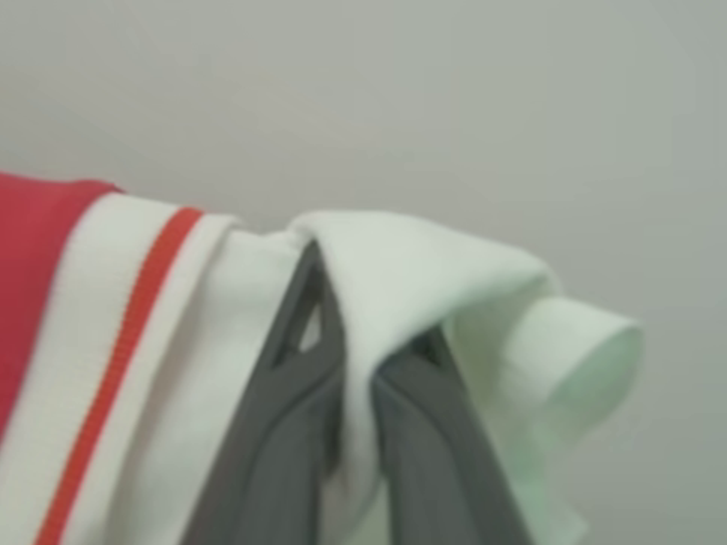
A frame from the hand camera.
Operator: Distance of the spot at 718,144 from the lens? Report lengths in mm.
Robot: 360 mm or so.
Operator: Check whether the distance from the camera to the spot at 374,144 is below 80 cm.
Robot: Yes.
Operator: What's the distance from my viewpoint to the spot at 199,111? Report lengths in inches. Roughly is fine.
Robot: Approximately 15 in.
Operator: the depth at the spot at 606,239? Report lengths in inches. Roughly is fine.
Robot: Somewhere near 15 in.
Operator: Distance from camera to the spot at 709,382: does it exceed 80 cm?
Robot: No.
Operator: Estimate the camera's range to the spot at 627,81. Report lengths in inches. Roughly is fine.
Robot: Roughly 14 in.
